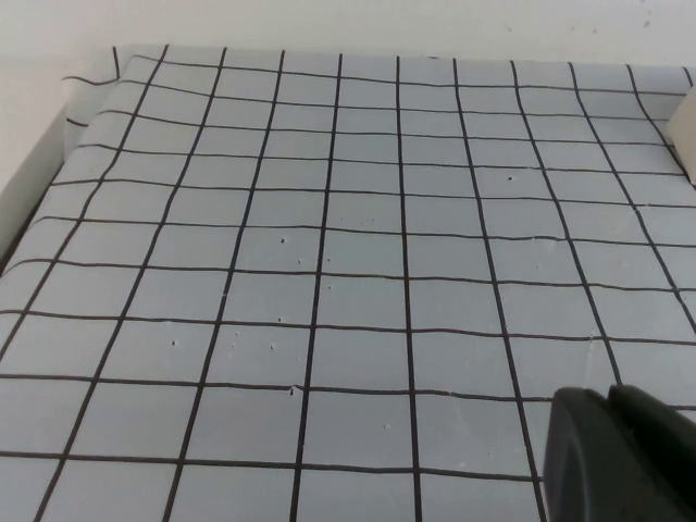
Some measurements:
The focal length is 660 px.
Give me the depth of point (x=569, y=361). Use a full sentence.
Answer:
The estimated depth of point (x=569, y=361) from the camera is 333 mm.
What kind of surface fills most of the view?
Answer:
A white surface with dark crisscrossing lines
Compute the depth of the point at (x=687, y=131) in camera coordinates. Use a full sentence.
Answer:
The point at (x=687, y=131) has a depth from the camera of 465 mm.
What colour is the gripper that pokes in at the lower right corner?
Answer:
The gripper is dark grey or black.
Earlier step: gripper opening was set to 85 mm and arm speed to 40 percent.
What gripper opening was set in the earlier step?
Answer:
85 mm
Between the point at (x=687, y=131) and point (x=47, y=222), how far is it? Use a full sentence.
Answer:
The actual distance between point (x=47, y=222) and the point at (x=687, y=131) is close to 428 mm.
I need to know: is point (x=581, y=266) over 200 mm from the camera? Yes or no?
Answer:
yes
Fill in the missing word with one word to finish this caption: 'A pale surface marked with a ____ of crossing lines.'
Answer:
Grid
